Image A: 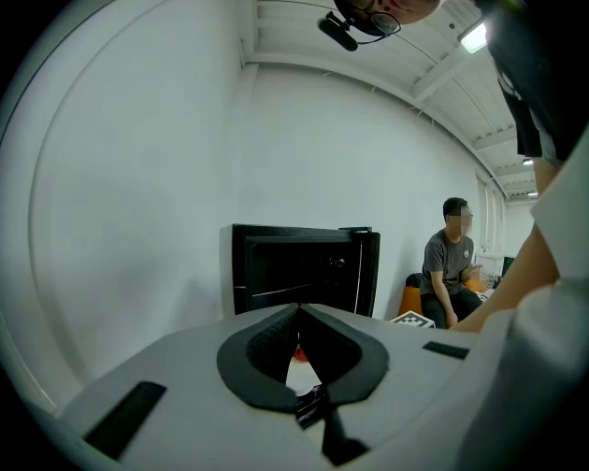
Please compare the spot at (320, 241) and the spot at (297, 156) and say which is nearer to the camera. spot at (320, 241)
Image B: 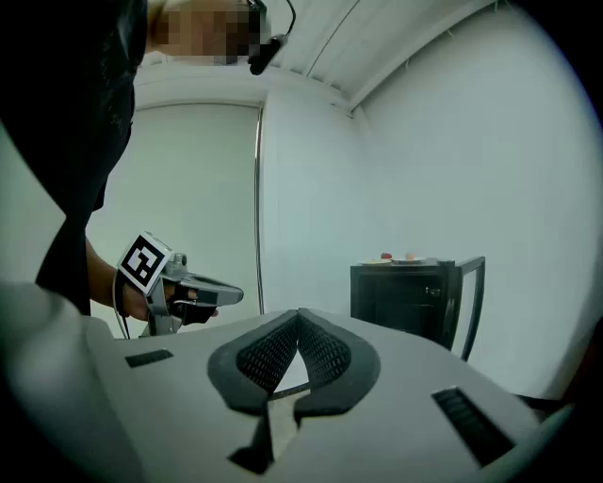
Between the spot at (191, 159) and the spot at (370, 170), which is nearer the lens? spot at (191, 159)
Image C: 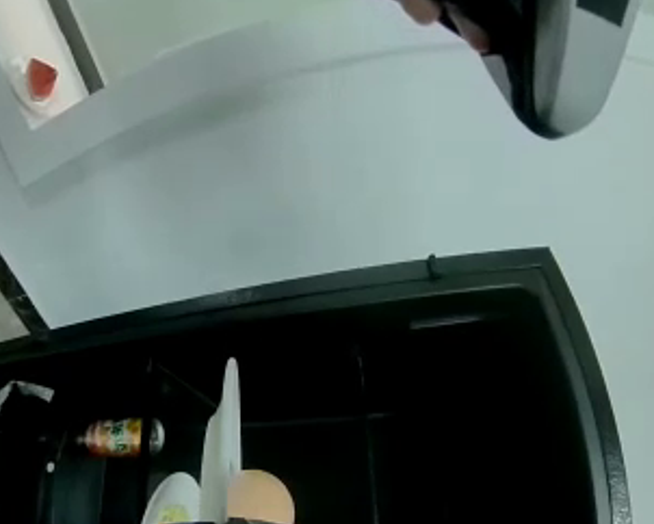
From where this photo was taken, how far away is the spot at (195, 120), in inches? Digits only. 22.3
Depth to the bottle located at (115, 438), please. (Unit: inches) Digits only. 13.9
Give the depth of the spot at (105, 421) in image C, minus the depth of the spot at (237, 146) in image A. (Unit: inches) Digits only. -21.2
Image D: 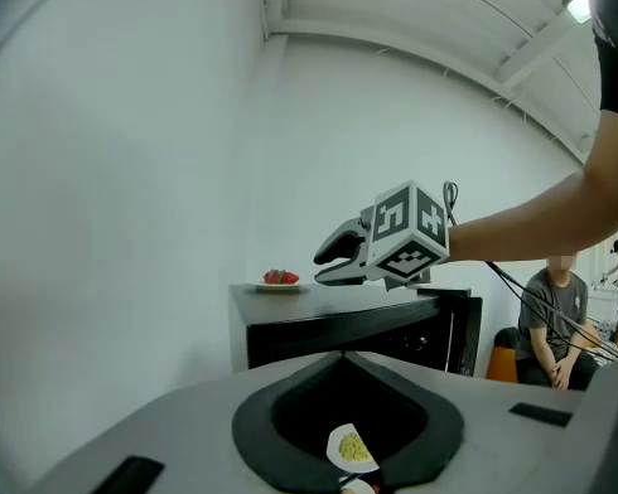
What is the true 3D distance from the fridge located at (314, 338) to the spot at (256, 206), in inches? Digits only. 33.2
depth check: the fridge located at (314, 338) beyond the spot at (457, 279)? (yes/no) no
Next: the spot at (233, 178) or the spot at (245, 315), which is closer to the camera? spot at (245, 315)
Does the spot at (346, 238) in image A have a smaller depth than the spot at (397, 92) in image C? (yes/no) yes
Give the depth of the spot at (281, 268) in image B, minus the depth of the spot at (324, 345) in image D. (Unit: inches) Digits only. 26.5
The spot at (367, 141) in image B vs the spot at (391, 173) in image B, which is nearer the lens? spot at (391, 173) in image B
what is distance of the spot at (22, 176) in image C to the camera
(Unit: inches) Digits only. 20.8
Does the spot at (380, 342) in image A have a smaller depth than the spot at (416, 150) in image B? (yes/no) yes
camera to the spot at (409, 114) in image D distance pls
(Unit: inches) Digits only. 38.9
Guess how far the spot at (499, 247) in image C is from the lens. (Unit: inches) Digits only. 28.5
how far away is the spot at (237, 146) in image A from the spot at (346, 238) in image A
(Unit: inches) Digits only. 40.6
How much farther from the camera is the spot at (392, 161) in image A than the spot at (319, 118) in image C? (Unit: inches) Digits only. 20.4
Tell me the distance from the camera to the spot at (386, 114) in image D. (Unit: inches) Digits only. 38.8
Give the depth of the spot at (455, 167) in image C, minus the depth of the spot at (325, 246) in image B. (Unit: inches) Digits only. -13.9
